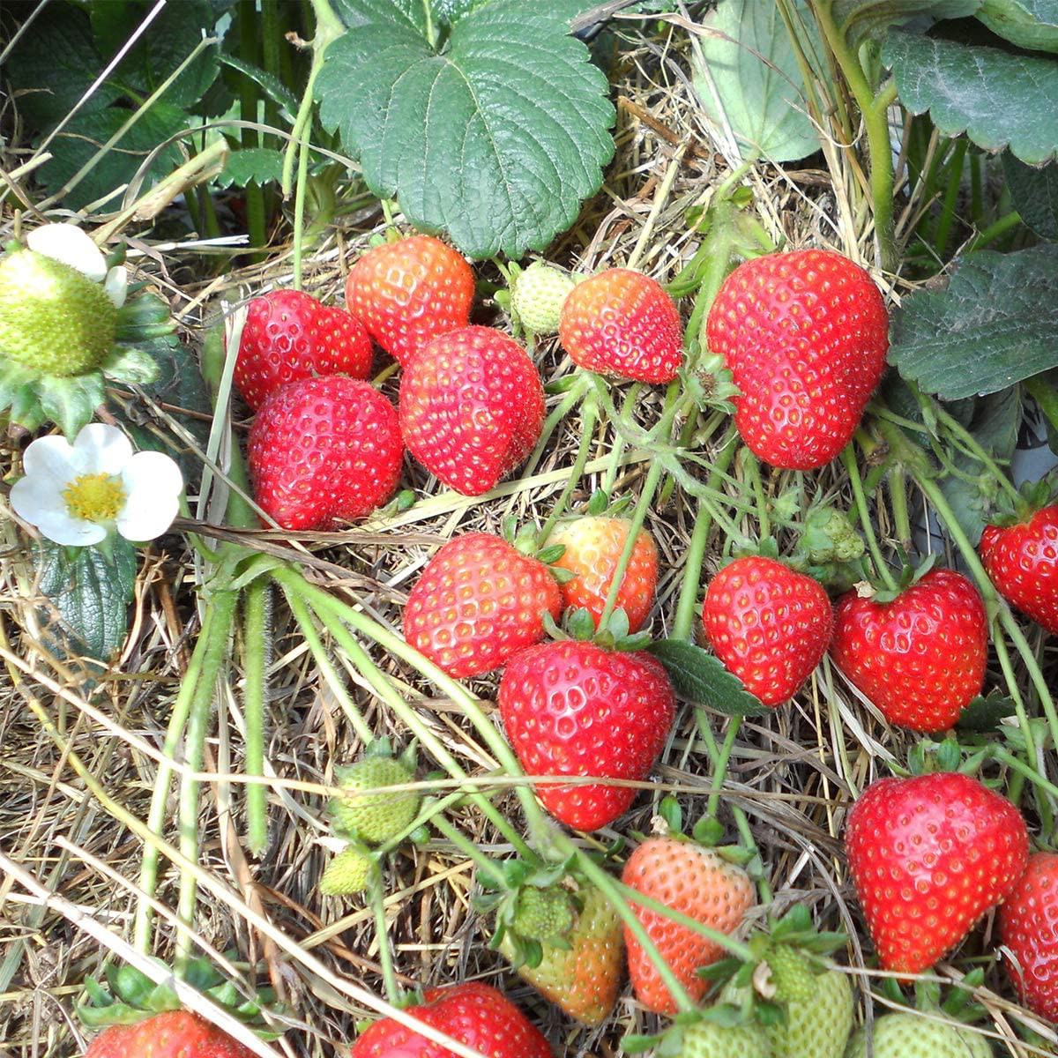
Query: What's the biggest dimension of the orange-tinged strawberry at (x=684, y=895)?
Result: My estimate is 3.1cm.
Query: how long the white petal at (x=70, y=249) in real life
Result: About 1.5cm, I think.
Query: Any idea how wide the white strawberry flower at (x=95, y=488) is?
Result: Maybe 3.2cm.
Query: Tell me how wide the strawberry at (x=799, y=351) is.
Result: About 3.5cm, judging by the image.
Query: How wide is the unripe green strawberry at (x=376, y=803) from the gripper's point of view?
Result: It's about 1.7cm across.
